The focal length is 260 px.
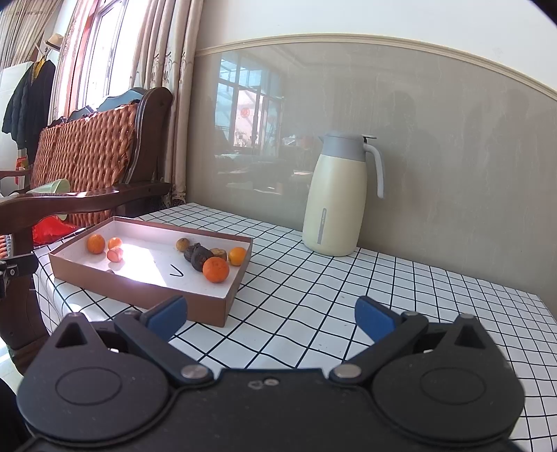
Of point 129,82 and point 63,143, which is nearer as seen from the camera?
point 129,82

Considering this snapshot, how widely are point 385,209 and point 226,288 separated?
0.445 m

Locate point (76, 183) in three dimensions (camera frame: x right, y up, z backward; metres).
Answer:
(-0.867, 0.239, -0.882)

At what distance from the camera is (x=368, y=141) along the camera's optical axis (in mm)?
594

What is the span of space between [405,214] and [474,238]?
206 millimetres

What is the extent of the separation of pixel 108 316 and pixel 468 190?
77.3cm

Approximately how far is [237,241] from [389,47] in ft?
2.047

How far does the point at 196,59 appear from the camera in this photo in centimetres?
75.3

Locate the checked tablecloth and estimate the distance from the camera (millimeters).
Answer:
[313, 296], 420 millimeters

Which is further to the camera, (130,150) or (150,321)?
(130,150)

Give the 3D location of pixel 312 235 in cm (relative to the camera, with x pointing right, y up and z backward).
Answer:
(8.8, 0.3, -57.9)

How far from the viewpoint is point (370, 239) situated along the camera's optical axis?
0.656m

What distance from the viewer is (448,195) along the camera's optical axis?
1.744ft

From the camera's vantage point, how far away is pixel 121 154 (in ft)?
2.401

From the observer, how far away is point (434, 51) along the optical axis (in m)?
0.434

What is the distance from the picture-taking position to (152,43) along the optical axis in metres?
0.714

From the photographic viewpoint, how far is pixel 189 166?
88.0 centimetres

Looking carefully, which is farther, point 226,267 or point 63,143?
point 63,143
